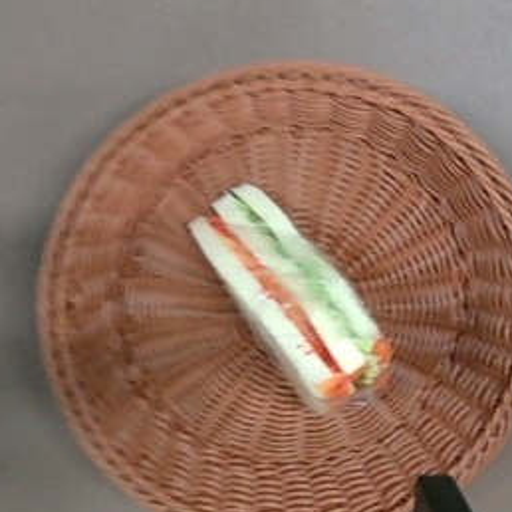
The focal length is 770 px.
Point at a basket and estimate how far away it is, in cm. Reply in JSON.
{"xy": [141, 380], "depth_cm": 49.2}
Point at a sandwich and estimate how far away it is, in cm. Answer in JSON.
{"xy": [292, 296], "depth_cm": 39.6}
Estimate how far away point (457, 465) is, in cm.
46.1
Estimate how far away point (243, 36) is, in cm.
46.8
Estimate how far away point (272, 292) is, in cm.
40.3
